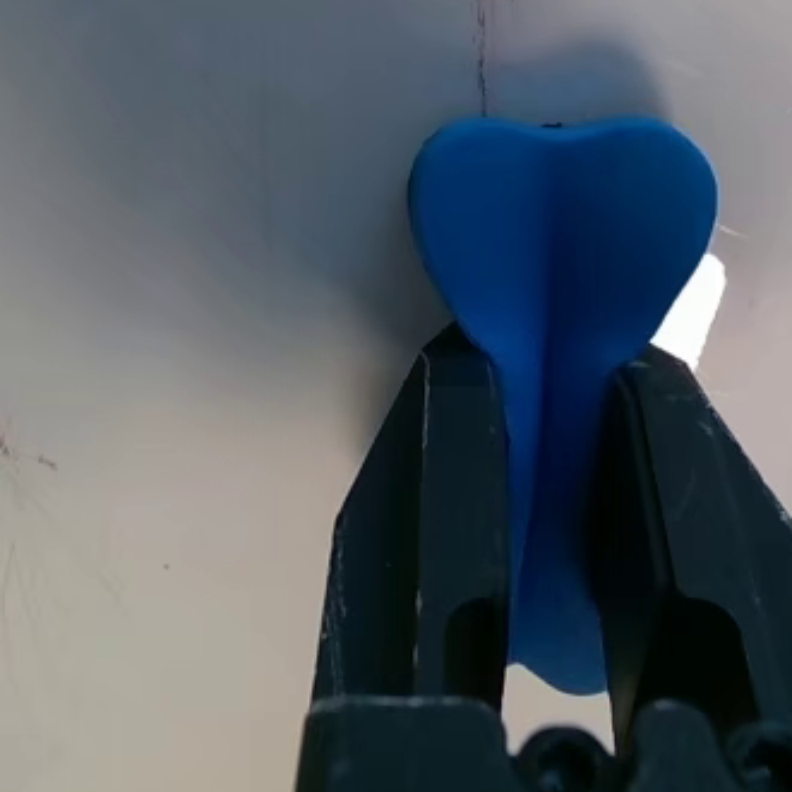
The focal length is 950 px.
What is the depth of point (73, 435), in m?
0.133
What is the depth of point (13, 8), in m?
0.105
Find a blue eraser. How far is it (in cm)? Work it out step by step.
Pixel: (562, 231)
Endpoints: (562, 126), (562, 687)
Size in pixels = 687 - 126 = 561 px
Real size ≈ 6.8 cm
Depth = focal length × real size / size in pixels = 950 × 6.8 / 561 = 11.5 cm
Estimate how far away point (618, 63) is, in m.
0.127
